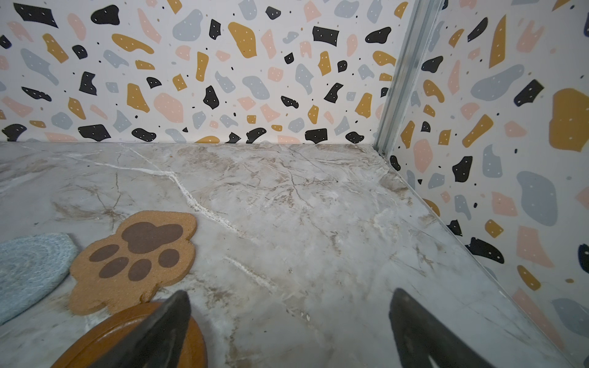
Operator: nearer the camera? point (188, 239) or point (186, 67)
Tell me briefly.
Robot: Looks like point (188, 239).
Operator: how far away is point (259, 147) from the camera in this shot
Answer in a sentence.
Robot: The camera is 452 mm from point (259, 147).
Operator: In this picture, how far from the camera is point (373, 323)? Tell me briefly.
Robot: Approximately 189 mm.
Operator: Is point (484, 56) more in the foreground than point (94, 116)? Return a boolean.
Robot: True
Operator: What's the depth of point (119, 318) in this frame? Tell me briefly.
Robot: About 172 mm.
Operator: Could you work out the distance between point (373, 323) and point (94, 116)? Tell me briefly.
Robot: Estimated: 609 mm.
